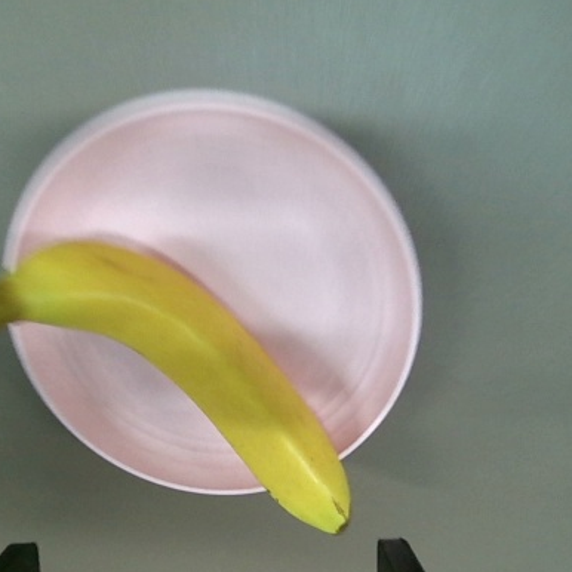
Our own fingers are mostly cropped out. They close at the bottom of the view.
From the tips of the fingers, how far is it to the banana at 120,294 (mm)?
118 millimeters

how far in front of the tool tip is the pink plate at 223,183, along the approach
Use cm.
11.5 centimeters

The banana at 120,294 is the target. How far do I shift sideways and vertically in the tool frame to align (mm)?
41 millimeters to the left / 72 millimeters up

